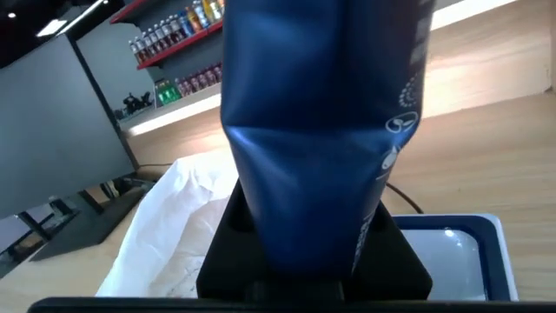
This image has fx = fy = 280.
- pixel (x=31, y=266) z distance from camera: 65.1 centimetres
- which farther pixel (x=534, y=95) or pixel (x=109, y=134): pixel (x=109, y=134)
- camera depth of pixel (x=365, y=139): 5.0 centimetres
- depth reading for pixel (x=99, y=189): 78.1 centimetres
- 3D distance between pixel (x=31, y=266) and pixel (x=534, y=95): 101.8 centimetres
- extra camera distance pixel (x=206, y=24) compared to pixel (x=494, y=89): 161.3 centimetres
